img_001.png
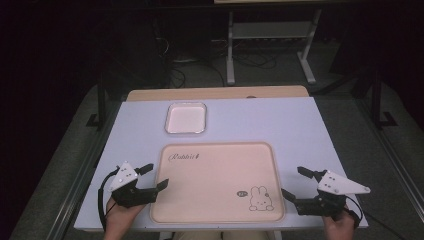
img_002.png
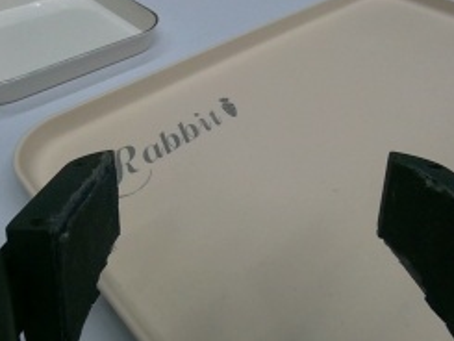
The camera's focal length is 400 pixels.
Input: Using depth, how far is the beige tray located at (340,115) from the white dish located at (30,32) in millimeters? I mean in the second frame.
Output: ~264 millimeters
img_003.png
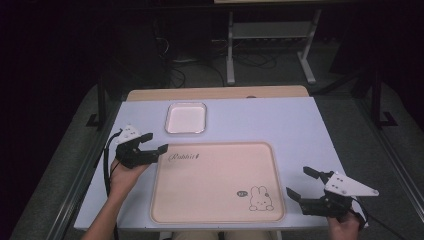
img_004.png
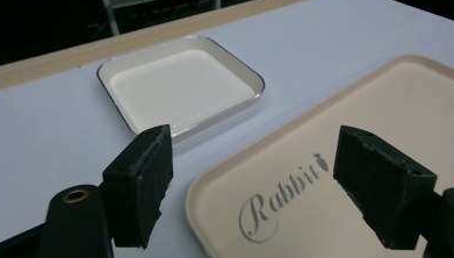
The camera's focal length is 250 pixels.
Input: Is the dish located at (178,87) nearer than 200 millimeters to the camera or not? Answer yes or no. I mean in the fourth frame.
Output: no
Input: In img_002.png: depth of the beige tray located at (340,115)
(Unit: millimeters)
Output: Depth: 260 millimeters.
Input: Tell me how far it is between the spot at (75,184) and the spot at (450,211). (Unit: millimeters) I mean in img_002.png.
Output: Close to 74 millimeters.
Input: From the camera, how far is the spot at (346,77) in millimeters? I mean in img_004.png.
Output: Its depth is about 333 millimeters.
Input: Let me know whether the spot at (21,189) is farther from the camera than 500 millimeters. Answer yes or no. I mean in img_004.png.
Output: no
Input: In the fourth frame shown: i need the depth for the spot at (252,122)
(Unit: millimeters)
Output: Roughly 273 millimeters.
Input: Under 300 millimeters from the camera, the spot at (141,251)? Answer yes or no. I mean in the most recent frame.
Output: yes
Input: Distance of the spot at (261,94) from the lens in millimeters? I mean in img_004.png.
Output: About 285 millimeters from the camera.
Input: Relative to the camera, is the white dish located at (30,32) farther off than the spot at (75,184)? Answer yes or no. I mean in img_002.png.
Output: yes
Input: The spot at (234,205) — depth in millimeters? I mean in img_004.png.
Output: It's 206 millimeters away.
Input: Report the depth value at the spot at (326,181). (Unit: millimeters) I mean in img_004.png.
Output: 220 millimeters.
